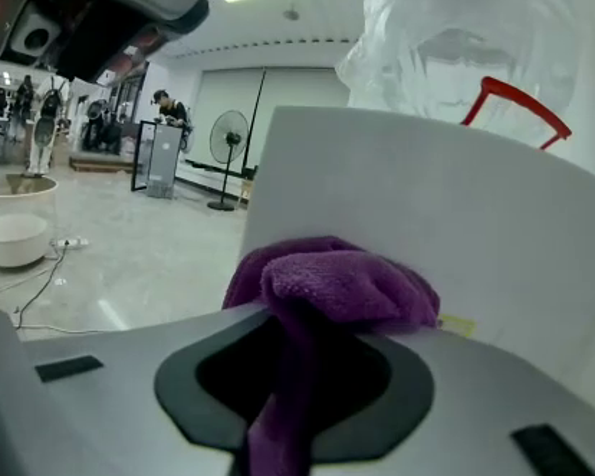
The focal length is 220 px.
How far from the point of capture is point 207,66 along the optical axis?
364.9 cm

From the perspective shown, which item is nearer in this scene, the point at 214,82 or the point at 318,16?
the point at 318,16

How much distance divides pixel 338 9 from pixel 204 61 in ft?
11.339

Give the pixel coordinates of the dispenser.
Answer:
(450, 227)

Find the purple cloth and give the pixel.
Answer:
[337, 279]

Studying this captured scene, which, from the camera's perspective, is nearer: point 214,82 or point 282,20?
point 282,20

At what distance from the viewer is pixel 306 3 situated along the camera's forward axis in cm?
173.5

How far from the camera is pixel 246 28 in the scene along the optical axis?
2485 millimetres

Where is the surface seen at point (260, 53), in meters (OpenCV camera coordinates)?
(-0.728, -3.392, 3.110)

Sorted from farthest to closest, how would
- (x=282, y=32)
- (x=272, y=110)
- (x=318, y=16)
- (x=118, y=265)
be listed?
(x=272, y=110) → (x=282, y=32) → (x=318, y=16) → (x=118, y=265)

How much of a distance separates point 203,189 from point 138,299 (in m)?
3.679

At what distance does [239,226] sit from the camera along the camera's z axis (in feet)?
8.514

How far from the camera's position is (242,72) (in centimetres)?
353.6

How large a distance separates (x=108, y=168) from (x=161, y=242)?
3684 mm

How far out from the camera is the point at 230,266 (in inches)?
64.82

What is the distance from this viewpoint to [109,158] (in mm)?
3629

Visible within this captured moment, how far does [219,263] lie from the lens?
1.630 m

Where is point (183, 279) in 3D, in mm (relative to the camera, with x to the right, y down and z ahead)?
(-722, 283, 1314)

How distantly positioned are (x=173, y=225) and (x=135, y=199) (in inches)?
41.03
